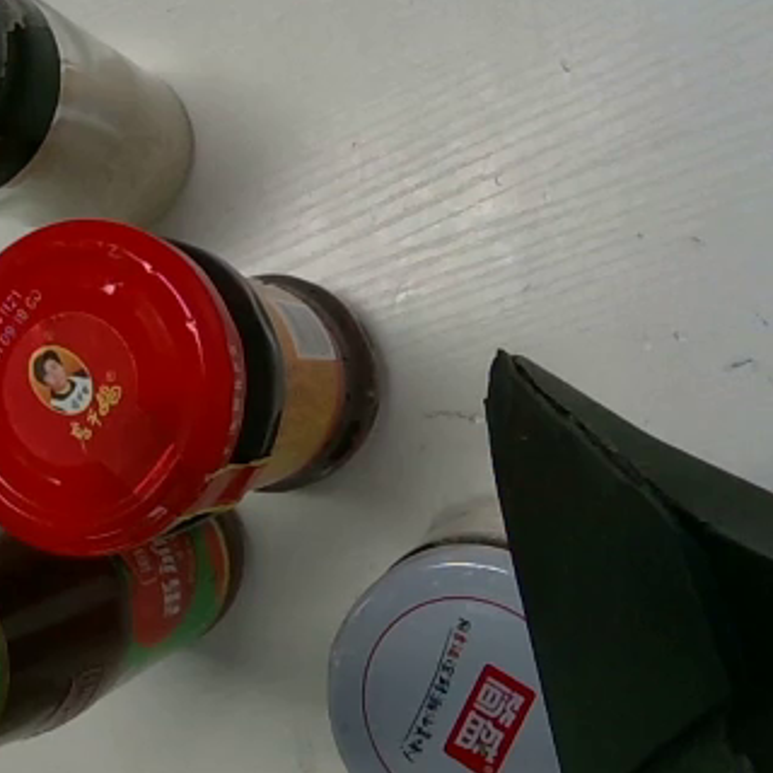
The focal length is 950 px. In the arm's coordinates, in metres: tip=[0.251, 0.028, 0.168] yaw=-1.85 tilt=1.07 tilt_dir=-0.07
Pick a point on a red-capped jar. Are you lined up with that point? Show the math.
Red-capped jar: pixel (163, 382)
Spot straight below the gripper: (427, 394)
Error right in the picture ≈ -0.023 m
Error up in the picture ≈ 0.000 m
Picture right, in the arm's axes = (cos(yaw), sin(yaw)) = (cos(-1.85), sin(-1.85)) = (-0.276, -0.961)
Picture up, in the arm's axes = (-sin(yaw), cos(yaw)) = (0.961, -0.276)
Move = error right · picture right + error up · picture up = -0.023 · (-0.276, -0.961) + 0.000 · (0.961, -0.276) = (0.006, 0.022) m
Target = tip + move = (0.251, 0.028) + (0.006, 0.022) = (0.257, 0.050) m
Distance to move = √(0.006² + 0.022²) = 0.023 m
Lined up (within 0.02 m)? 0.023 ≥ 0.02, so no
